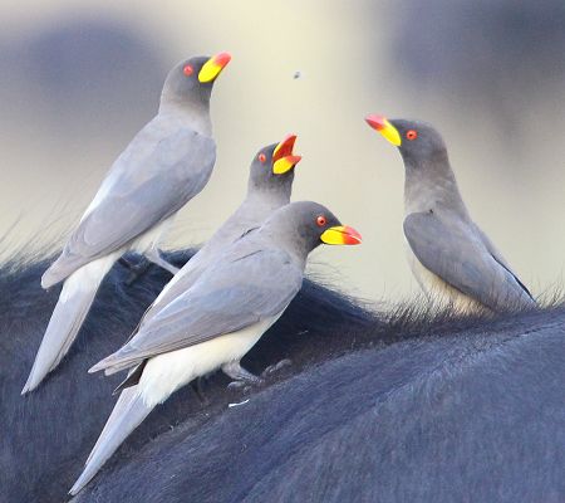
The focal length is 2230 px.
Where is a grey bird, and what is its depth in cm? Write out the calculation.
Location: (134, 201)
Endpoints: (21, 392), (225, 53)
Apparent span = √((225 − 21)² + (392 − 53)²) = 396 px
True span ≈ 20.0 cm
Depth = focal length × true span / apparent span = 2230 × 20.0 / 396 = 112.6 cm
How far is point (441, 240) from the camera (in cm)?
112.7
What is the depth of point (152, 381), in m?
0.998
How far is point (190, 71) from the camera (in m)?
1.193
